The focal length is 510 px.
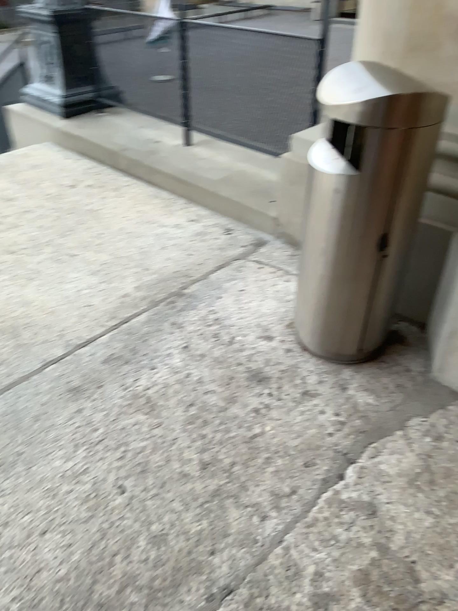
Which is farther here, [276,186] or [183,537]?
[276,186]

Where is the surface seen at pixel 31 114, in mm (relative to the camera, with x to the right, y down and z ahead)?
(-1743, -1630, 4473)

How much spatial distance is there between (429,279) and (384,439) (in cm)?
72

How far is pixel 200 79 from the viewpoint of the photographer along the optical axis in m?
3.39

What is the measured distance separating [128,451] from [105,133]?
2.98 m

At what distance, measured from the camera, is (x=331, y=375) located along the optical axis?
2.00 m

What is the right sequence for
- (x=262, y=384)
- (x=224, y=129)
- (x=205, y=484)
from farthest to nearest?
(x=224, y=129) → (x=262, y=384) → (x=205, y=484)

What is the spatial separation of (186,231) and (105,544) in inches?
73.9

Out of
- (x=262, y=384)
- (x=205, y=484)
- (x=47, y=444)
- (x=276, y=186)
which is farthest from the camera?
(x=276, y=186)

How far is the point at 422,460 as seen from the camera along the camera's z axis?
167 centimetres

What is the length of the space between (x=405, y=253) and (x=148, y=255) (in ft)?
4.65

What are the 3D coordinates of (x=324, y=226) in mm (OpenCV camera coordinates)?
(327, -245, 1716)

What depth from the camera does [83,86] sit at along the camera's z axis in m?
4.20

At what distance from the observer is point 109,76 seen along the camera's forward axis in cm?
410

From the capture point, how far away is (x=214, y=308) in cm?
235

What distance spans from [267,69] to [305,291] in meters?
1.62

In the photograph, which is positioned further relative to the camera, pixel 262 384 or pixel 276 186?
pixel 276 186

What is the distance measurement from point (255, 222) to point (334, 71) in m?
1.27

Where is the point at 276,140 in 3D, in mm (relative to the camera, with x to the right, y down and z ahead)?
(302, -979, 3131)

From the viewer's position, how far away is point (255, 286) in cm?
250

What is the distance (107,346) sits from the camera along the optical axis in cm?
213

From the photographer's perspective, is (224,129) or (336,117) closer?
(336,117)

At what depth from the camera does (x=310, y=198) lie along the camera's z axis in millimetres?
1928
